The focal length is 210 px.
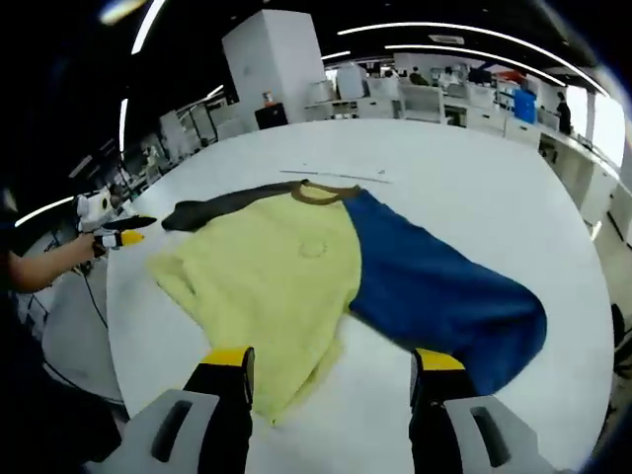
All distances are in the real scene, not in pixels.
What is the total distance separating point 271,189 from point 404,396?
41.6cm

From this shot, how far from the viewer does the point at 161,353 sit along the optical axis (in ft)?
0.61

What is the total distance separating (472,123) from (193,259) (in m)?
2.21

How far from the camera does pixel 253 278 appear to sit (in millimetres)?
247

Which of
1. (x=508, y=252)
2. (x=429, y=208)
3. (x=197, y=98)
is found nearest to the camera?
(x=508, y=252)

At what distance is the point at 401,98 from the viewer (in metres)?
1.55

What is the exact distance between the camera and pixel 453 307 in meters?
0.16

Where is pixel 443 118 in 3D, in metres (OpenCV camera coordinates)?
(1.103, -1.267, 1.463)

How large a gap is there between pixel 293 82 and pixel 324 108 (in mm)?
633

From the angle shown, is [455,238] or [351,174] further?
[351,174]

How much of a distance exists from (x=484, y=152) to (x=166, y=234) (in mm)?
871

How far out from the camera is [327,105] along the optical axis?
2.51 m

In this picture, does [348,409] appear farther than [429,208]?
No

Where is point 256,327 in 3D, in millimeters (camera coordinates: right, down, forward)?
(-74, 77, 199)

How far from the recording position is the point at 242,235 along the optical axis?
1.040 ft

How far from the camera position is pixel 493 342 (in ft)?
0.42

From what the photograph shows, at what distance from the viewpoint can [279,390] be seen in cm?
15.0
